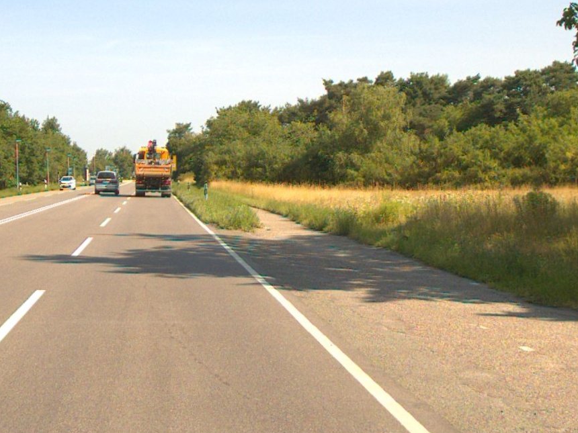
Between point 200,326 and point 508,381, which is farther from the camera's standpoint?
point 200,326

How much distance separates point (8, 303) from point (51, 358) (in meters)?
3.86

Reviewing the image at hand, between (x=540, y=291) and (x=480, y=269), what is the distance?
2027mm

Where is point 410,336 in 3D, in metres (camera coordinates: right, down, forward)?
(1.21, 1.15, 11.17)

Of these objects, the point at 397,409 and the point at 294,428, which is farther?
the point at 397,409

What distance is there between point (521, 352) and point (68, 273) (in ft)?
27.5

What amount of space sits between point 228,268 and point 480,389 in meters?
9.86

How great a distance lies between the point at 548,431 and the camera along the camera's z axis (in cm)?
701

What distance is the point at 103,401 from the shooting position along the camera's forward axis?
7.37 m

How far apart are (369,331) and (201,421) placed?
462 centimetres

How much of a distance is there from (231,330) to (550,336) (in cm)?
337

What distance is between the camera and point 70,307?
41.0 ft

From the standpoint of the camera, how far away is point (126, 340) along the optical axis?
10.1 metres

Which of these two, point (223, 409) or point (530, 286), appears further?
point (530, 286)

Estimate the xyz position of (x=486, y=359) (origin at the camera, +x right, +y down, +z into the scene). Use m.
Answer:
(1.74, 1.21, 9.98)

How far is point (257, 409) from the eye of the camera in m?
7.19

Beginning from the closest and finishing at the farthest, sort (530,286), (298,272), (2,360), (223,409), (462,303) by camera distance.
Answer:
(223,409) < (2,360) < (462,303) < (530,286) < (298,272)

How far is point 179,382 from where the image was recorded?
8144mm

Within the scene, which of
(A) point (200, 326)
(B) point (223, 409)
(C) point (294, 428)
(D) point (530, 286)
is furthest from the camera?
(D) point (530, 286)

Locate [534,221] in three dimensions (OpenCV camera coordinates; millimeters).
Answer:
(5351, 87, 24598)

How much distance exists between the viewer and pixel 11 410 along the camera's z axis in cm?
700

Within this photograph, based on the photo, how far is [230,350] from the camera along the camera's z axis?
966cm

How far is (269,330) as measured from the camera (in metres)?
11.0
